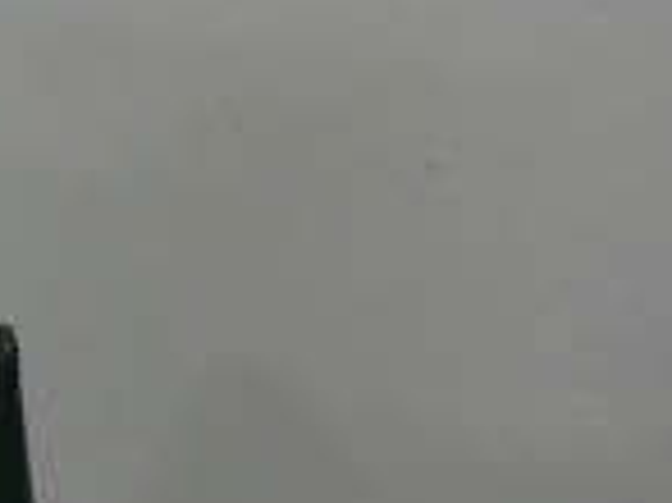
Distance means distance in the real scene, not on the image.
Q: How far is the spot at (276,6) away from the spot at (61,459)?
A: Roughly 3.1 inches in a straight line.
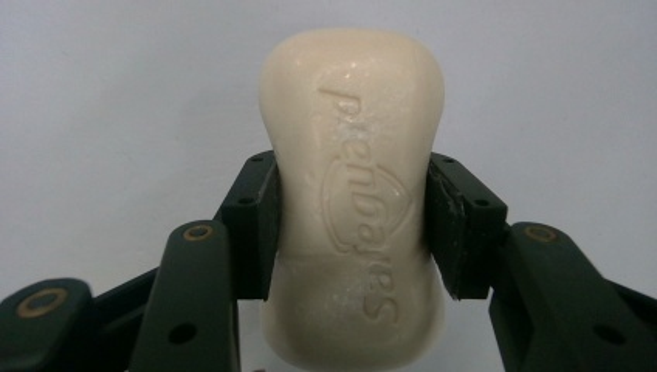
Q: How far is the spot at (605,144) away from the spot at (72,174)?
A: Roughly 9.0 inches in a straight line.
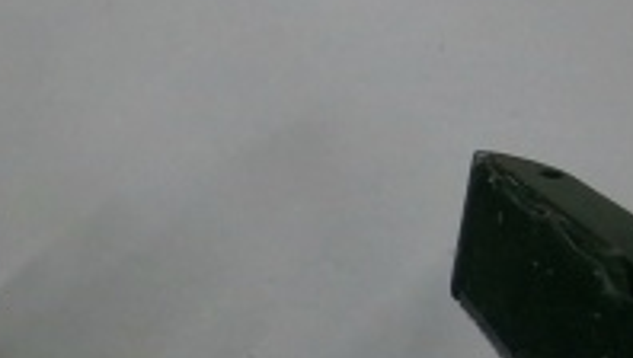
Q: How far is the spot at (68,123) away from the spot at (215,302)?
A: Roughly 1.8 inches in a straight line.
